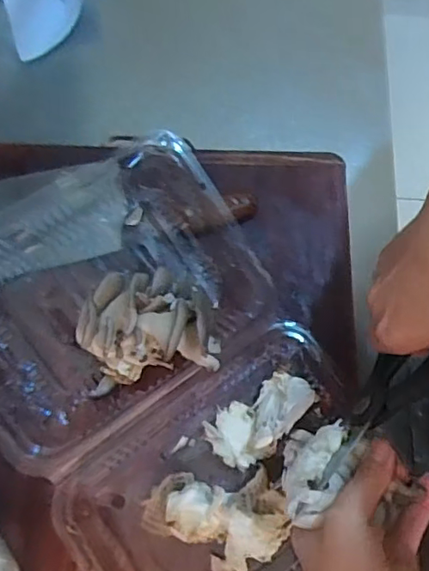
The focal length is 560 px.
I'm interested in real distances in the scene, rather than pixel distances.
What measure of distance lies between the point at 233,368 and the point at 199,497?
0.319 ft

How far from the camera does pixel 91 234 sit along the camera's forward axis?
0.473 m

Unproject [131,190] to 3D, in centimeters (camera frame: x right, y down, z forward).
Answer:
(-6.9, -8.0, 47.2)

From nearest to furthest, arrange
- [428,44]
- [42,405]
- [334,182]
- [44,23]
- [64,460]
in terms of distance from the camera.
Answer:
[64,460]
[42,405]
[334,182]
[44,23]
[428,44]

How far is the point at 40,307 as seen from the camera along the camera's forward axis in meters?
0.469

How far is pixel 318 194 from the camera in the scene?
1.675ft

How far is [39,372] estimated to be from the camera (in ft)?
1.525

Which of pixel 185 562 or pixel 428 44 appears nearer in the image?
pixel 185 562

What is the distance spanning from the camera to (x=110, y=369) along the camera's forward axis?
1.449 feet

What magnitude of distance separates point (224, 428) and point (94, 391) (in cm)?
11.0

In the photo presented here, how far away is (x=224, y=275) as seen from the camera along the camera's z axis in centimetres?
48.9

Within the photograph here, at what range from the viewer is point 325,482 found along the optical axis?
0.349 meters

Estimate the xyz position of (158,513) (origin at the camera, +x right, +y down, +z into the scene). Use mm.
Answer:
(-39, 161, 421)

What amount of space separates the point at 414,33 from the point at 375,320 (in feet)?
4.816

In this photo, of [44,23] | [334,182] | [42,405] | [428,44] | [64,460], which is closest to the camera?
[64,460]

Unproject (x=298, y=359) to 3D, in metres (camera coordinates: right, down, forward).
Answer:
(0.069, 0.059, 0.460)

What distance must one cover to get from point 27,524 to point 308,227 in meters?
0.324

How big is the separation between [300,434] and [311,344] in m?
0.084

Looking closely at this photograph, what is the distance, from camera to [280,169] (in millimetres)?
523

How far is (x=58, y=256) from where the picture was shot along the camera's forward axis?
1.538 ft

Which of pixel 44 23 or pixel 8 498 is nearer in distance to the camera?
pixel 8 498

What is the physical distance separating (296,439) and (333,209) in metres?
0.216

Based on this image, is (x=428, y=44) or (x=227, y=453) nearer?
(x=227, y=453)
